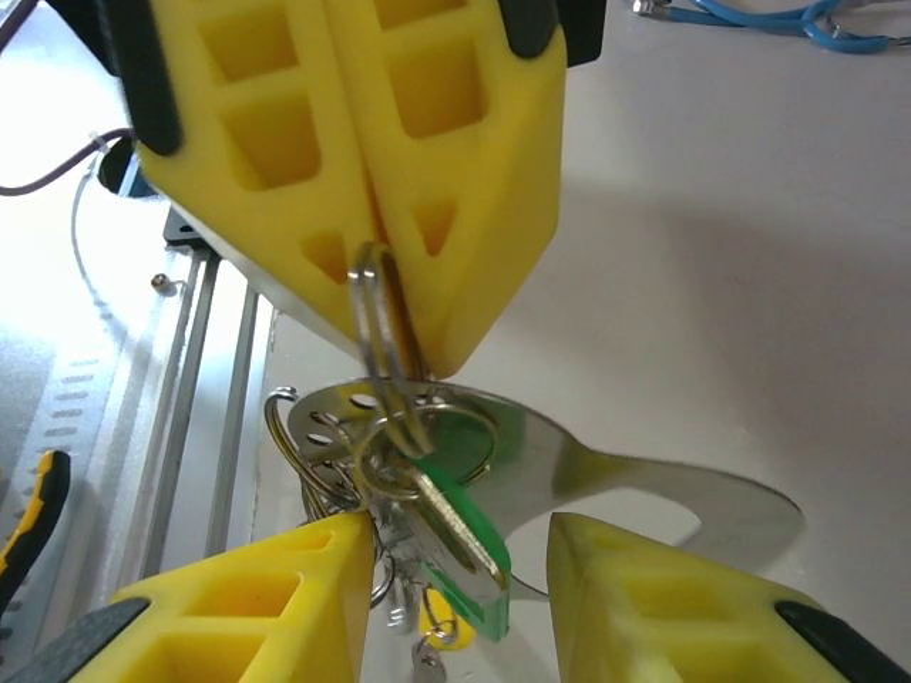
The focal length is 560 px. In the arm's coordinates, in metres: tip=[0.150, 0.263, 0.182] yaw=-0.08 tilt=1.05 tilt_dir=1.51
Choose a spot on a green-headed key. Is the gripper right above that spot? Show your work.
Green-headed key: pixel (459, 525)
Where the gripper would land: (460, 541)
Error right in the picture ~ 0.000 m
Error up in the picture ~ -0.001 m
Picture right, in the arm's axes = (cos(yaw), sin(yaw)) = (cos(-0.08), sin(-0.08)) = (0.997, -0.080)
Picture up, in the arm's axes = (-sin(yaw), cos(yaw)) = (0.080, 0.997)
Move = error right * picture right + error up * picture up = 0.000 * (0.997, -0.080) + (-0.001) * (0.080, 0.997) = (0.000, -0.001) m
Goal = tip + move = (0.150, 0.263) + (0.000, -0.001) = (0.150, 0.262) m
Distance to move = sqrt(0.000**2 + (-0.001)**2) = 0.001 m
Lined up (within 0.02 m)? 0.001 < 0.02, so yes
